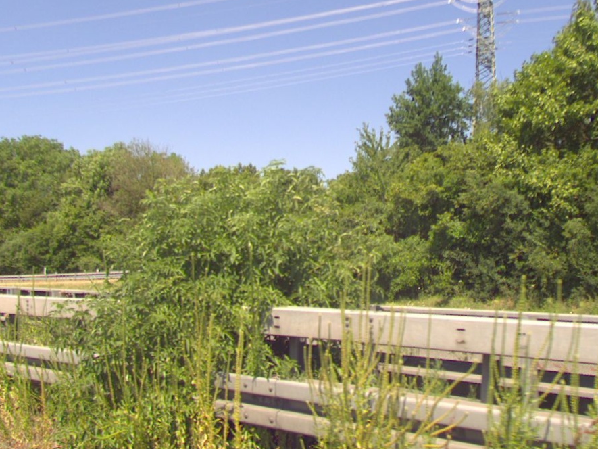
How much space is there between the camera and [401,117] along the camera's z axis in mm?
53915

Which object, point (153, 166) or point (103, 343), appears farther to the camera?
point (153, 166)

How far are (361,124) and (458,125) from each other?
65.2 ft

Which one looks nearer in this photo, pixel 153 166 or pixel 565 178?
pixel 565 178

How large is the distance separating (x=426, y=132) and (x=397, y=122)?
101 inches

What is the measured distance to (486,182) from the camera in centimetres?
2849

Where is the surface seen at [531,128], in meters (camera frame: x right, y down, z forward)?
(9.72, -3.90, 28.30)

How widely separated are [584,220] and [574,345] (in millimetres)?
24836

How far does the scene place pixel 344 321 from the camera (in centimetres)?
401

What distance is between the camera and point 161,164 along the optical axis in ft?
230

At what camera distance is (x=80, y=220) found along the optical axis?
2978 inches

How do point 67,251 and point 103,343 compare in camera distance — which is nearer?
point 103,343

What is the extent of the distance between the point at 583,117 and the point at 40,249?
214 ft

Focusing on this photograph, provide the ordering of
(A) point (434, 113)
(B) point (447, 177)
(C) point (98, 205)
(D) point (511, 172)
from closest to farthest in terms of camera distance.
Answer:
(D) point (511, 172)
(B) point (447, 177)
(A) point (434, 113)
(C) point (98, 205)

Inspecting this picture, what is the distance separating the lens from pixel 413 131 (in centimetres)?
5279

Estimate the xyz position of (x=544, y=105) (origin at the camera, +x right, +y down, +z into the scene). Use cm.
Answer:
(1023, -480, 2822)

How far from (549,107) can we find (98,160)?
188 ft

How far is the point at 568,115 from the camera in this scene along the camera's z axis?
2776cm

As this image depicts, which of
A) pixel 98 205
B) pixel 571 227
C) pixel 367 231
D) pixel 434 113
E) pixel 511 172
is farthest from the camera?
pixel 98 205

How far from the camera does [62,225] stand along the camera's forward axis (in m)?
75.5

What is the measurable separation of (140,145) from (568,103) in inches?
1998

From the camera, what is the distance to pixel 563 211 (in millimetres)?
25451

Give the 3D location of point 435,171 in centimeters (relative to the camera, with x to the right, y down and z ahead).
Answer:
(602, -226, 2980)
